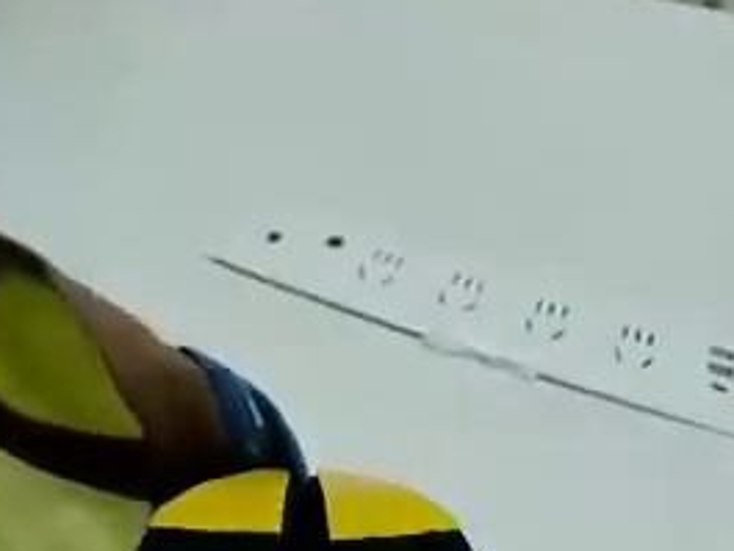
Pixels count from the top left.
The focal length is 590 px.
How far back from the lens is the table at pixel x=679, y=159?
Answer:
Around 342 millimetres.
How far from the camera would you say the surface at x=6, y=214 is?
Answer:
Around 349 millimetres.
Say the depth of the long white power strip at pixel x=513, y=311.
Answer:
Around 261 millimetres.
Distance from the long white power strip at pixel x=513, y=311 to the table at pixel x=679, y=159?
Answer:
Around 185 millimetres.
